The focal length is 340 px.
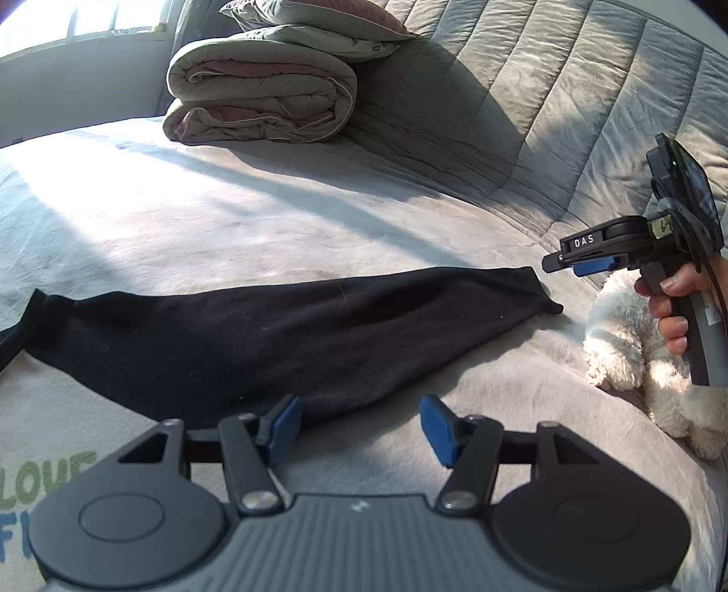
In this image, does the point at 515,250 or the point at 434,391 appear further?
the point at 515,250

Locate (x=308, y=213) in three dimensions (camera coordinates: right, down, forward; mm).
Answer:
(-65, -138, 422)

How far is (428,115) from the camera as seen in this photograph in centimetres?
71.6

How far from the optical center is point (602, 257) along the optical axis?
25.9cm

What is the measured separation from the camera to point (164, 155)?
0.541 m

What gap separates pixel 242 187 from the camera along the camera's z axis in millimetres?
459

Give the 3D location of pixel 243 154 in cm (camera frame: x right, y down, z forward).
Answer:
(-23.6, -33.9, 60.9)

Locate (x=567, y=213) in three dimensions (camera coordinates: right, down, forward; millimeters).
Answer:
(387, -199, 523)

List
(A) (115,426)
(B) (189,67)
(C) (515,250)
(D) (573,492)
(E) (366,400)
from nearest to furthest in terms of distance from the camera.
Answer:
(D) (573,492)
(A) (115,426)
(E) (366,400)
(C) (515,250)
(B) (189,67)

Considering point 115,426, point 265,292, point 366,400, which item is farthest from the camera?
point 265,292

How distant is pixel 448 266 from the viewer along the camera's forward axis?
40.1 centimetres

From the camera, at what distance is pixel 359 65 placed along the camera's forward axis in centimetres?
84.6

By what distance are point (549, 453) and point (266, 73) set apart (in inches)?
35.36

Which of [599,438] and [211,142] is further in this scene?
[211,142]

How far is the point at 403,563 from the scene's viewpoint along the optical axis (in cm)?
4.5

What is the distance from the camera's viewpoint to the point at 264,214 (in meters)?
0.395

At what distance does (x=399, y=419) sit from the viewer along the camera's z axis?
0.215 m

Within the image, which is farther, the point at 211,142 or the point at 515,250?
the point at 211,142

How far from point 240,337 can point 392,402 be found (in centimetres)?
11.4

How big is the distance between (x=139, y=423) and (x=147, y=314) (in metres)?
0.096

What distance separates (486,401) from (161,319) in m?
0.254

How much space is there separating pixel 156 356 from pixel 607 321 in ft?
1.438

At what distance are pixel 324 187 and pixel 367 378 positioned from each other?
37.6cm
